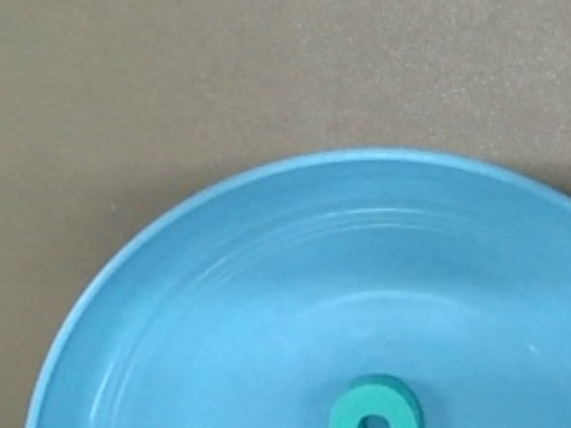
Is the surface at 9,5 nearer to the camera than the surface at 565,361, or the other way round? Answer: surface at 565,361
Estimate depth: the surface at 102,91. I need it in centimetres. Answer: 25.6
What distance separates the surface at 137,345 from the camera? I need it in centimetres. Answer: 24.3
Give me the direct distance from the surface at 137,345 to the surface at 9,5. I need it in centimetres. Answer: 10.2
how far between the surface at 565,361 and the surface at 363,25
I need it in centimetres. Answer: 10.8
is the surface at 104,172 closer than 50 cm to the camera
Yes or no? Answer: Yes
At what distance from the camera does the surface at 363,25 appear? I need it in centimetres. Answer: 23.7
